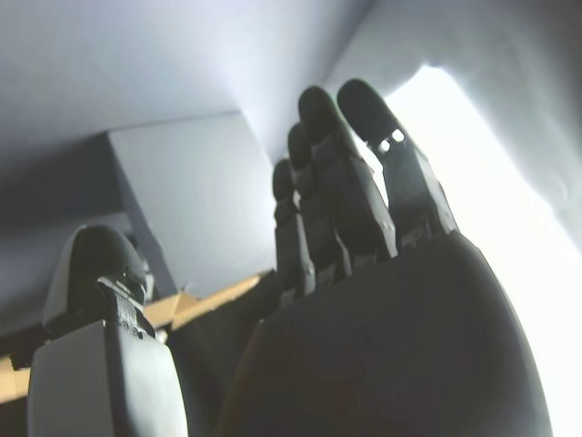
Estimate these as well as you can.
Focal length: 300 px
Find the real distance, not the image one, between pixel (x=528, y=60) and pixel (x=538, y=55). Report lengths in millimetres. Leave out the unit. 6
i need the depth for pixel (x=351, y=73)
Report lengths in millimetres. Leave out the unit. 348
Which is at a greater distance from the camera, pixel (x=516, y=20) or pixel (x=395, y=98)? pixel (x=395, y=98)
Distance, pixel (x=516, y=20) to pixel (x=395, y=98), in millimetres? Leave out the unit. 116
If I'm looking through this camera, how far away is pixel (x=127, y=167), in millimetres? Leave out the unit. 271
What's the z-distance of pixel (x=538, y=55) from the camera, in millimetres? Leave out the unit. 205
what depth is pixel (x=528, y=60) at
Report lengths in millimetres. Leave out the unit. 209
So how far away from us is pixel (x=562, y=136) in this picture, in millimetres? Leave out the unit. 205
